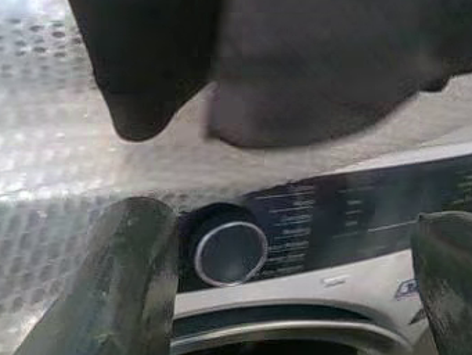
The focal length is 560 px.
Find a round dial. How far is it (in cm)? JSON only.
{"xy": [229, 244], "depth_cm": 35.2}
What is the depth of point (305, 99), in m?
0.204
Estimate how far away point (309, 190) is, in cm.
37.5
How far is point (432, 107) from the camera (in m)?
0.324
